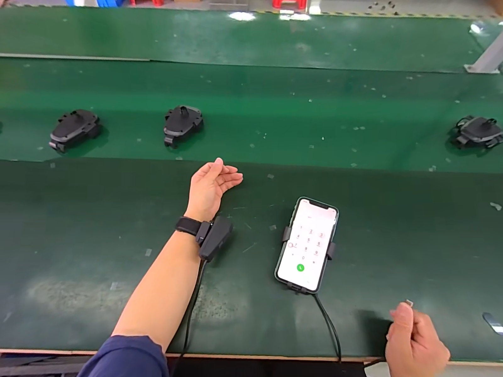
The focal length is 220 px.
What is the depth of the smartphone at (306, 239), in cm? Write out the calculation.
Edges: (322, 202), (293, 289)
Real span across the line of sight ≈ 15.8 cm
Apparent span = √((322 − 293)² + (289 − 202)²) = 92 px
Distance = focal length × real span / apparent span = 220 × 15.8 / 92 = 37.8 cm
